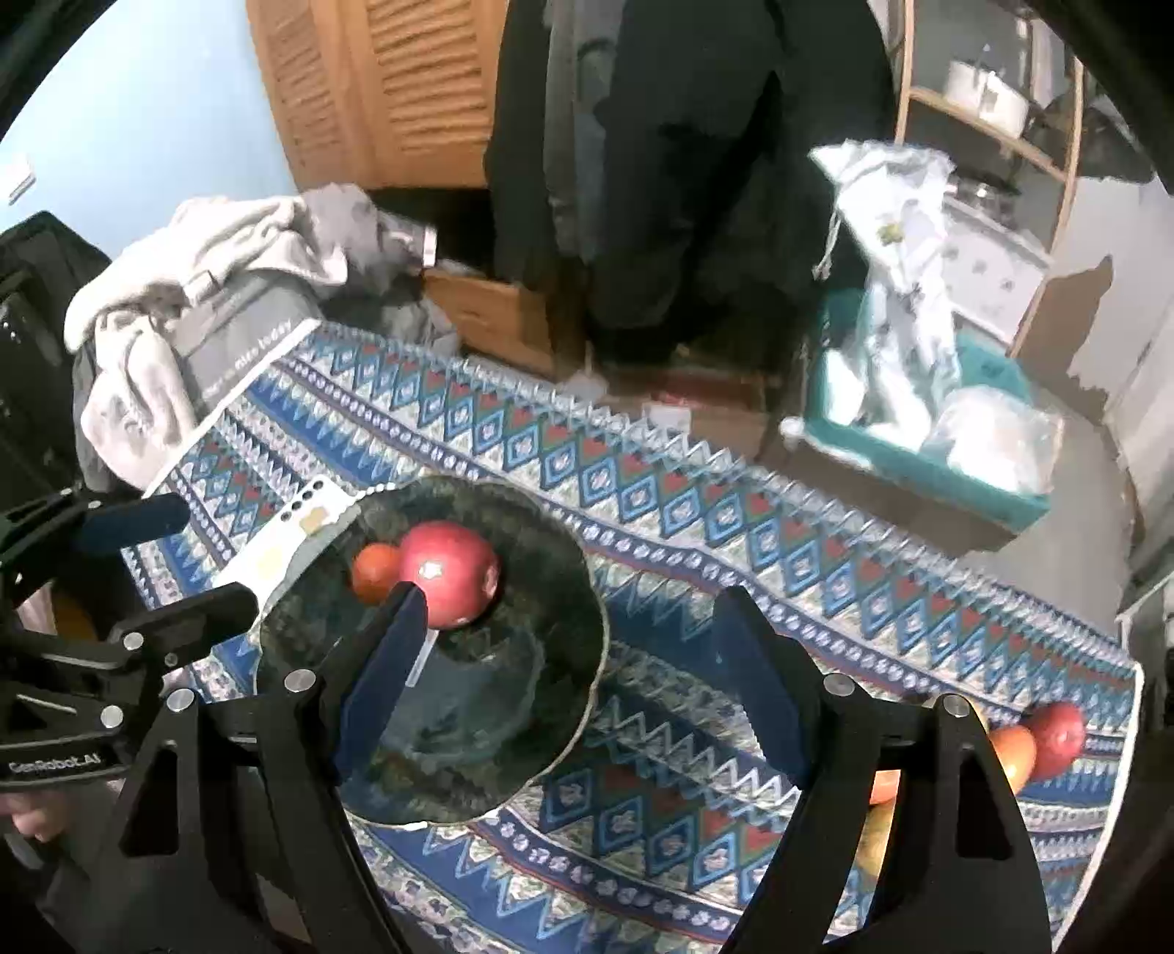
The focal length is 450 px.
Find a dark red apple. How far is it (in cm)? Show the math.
Pixel: (450, 561)
Edges: (423, 523), (477, 616)
Span in the image = sqrt((477 - 423)**2 + (616 - 523)**2) = 108 px
Actual span ~ 6.9 cm
Distance = focal length * actual span / span in the image = 450 * 6.9 / 108 = 28.8 cm
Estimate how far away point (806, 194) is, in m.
0.372
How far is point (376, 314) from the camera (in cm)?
79.9
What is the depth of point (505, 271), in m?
0.616
